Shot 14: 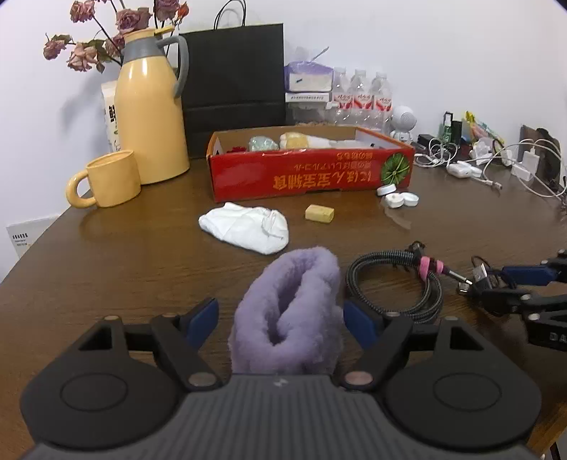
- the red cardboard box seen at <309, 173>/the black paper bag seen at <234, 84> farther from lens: The black paper bag
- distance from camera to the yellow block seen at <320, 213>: 32.1 centimeters
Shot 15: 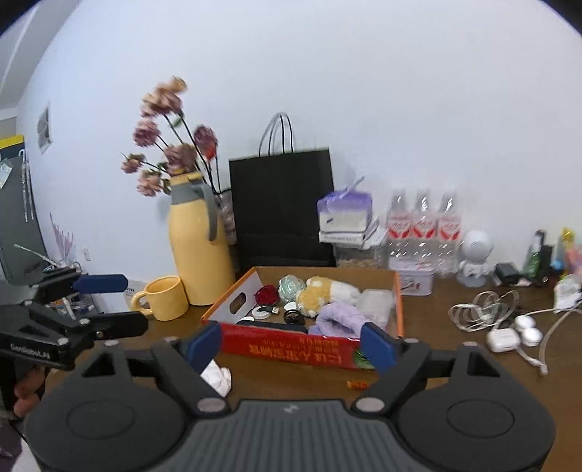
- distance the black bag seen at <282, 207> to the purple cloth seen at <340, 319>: 32.5 centimeters
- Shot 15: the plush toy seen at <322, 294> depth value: 53.7 centimeters
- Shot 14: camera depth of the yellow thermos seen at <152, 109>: 40.4 centimeters
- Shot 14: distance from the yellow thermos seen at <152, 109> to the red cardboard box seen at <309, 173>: 30.7 centimeters
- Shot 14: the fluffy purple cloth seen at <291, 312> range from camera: 12.3 centimeters
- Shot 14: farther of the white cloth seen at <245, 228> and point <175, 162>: Point <175, 162>
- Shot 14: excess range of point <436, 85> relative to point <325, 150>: 31.4 centimeters
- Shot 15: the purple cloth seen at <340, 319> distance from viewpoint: 43.0 centimeters
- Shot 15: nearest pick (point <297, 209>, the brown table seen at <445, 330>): The brown table seen at <445, 330>
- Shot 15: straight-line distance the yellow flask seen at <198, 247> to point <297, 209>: 24.3 centimeters
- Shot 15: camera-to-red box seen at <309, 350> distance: 39.6 centimeters
